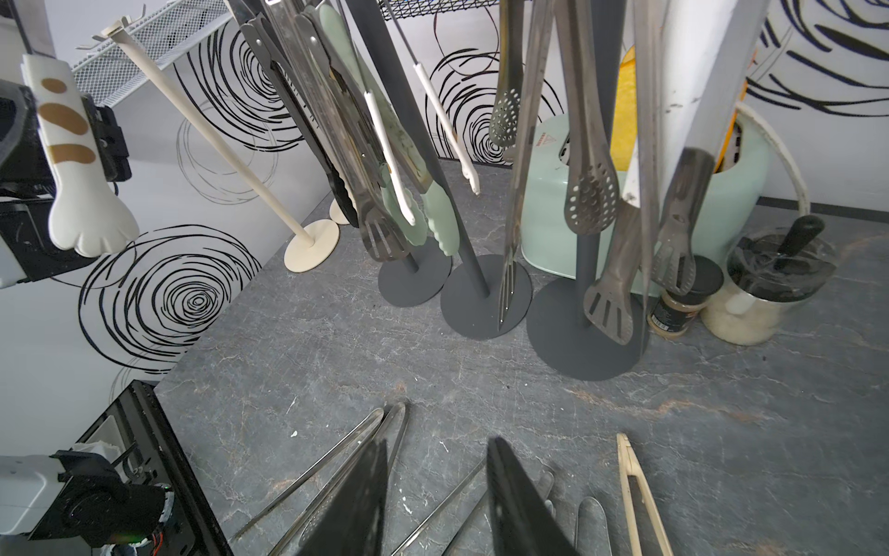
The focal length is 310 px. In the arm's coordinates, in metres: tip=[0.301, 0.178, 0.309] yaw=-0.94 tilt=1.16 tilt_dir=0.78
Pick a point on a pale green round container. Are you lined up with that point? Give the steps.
Pale green round container: pixel (736, 186)
Where the gripper would land, going straight down: (531, 518)
Error right in the picture ≈ 0.221 m
Error up in the picture ≈ 0.200 m
Picture right, in the arm's axes = (cos(yaw), sin(yaw)) = (cos(-0.94), sin(-0.94)) = (0.590, -0.808)
Picture up, in the arm's axes = (-sin(yaw), cos(yaw)) = (0.808, 0.590)
Move = error right * picture right + error up * picture up = 0.221 * (0.590, -0.808) + 0.200 * (0.808, 0.590) = (0.292, -0.061) m
Goal = tip + move = (0.301, 0.178) + (0.292, -0.061) = (0.593, 0.117) m
Length of the move = sqrt(0.292^2 + (-0.061)^2) = 0.298 m
Lined up (within 0.02 m)? 0.298 >= 0.02, so no
